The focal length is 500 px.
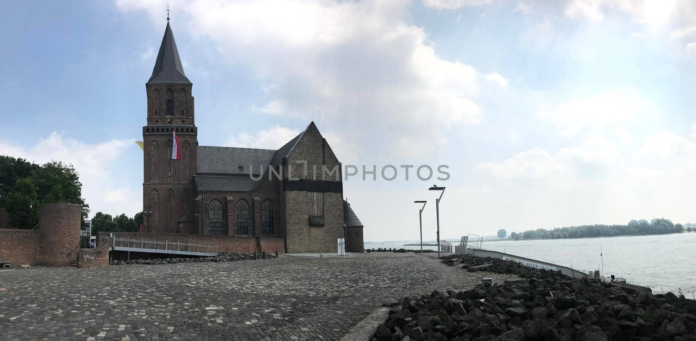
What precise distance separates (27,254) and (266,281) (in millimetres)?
15491

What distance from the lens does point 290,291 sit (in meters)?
16.5

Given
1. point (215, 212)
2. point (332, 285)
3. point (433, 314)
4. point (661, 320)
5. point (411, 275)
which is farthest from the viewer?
point (215, 212)

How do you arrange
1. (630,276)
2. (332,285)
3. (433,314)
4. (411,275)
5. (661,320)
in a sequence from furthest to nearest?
(630,276)
(411,275)
(332,285)
(433,314)
(661,320)

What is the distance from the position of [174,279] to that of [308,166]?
120 feet

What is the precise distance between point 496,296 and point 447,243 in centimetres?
4270

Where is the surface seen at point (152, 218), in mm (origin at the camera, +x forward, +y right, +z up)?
(54188, -21153, -5153)

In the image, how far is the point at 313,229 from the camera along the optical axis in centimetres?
5369

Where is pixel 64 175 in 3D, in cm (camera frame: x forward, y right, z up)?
(6162, -3492, -67)

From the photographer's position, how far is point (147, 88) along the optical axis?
188 feet

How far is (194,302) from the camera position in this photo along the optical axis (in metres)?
13.4

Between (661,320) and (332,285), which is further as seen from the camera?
(332,285)

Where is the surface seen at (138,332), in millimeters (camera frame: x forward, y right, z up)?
(10234, -4288, -3311)

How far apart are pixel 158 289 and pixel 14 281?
21.1ft

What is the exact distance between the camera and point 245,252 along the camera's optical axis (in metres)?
42.3

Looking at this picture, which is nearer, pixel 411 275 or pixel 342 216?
pixel 411 275

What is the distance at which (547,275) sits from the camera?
57.0ft

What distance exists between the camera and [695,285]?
107 feet

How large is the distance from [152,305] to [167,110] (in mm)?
48673

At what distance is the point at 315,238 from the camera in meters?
53.6

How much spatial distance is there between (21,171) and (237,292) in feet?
206

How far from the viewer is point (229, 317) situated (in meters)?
11.8

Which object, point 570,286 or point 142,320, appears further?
point 570,286
